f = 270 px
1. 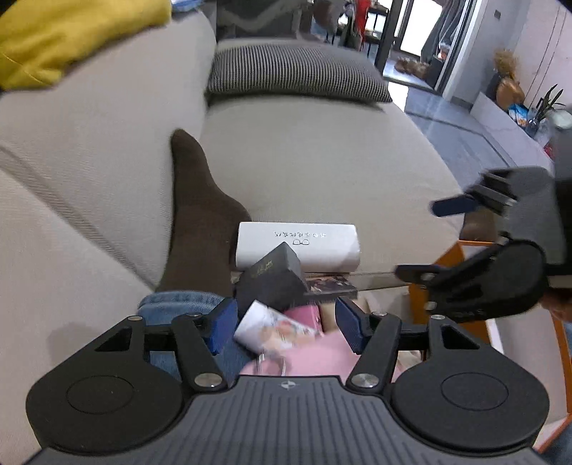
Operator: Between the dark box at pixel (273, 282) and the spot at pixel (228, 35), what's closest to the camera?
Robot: dark box at pixel (273, 282)
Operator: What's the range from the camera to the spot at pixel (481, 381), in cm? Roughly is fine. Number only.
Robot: 5
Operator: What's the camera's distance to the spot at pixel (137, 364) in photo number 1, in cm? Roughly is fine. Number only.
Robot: 6
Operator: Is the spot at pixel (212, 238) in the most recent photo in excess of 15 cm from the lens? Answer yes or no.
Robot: yes
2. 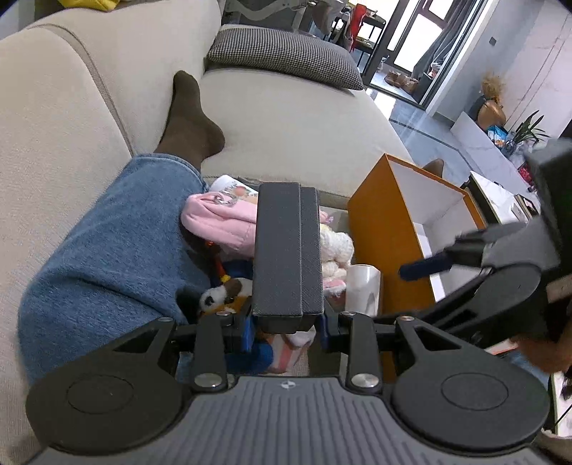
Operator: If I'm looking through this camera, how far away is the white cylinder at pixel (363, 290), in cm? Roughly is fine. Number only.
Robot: 26
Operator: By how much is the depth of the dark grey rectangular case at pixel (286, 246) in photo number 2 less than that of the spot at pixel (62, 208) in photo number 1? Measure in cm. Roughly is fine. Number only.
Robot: 6
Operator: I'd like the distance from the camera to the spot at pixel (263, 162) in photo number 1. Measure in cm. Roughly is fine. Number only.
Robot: 45
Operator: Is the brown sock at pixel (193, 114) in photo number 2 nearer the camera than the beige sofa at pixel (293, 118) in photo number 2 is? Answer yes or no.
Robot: yes
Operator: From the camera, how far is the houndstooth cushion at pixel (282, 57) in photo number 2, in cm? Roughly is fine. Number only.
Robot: 64
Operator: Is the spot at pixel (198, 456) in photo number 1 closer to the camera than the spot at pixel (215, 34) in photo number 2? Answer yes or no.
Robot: yes
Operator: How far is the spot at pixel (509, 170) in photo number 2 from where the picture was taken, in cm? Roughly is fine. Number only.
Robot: 168
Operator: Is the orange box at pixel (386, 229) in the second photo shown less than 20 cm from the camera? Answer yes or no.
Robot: no
